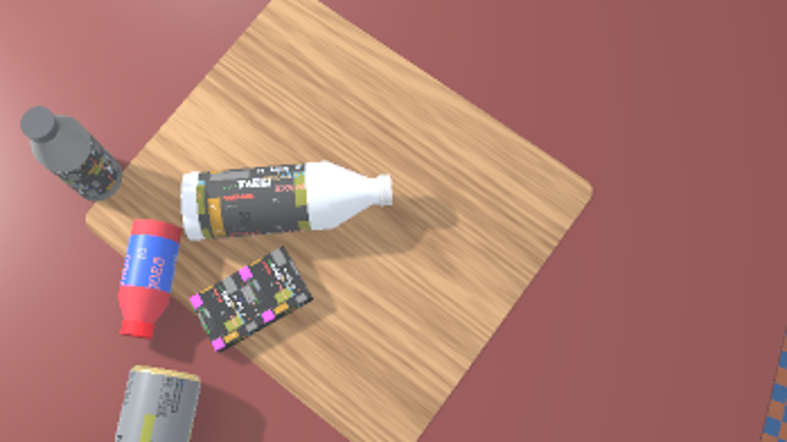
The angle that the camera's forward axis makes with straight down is 14°.
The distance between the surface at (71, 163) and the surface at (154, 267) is 12.5 centimeters.
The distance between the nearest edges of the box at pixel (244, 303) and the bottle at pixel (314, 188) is 1.2 centimeters.
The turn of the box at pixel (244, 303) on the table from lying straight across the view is 30°.
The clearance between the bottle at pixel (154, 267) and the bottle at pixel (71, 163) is 4.9 centimeters.
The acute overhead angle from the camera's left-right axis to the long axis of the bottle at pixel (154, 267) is 84°.
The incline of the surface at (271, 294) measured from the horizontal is 0°.
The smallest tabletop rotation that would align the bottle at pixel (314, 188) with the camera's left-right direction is 5°.
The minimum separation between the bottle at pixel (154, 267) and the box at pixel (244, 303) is 1.9 centimeters.
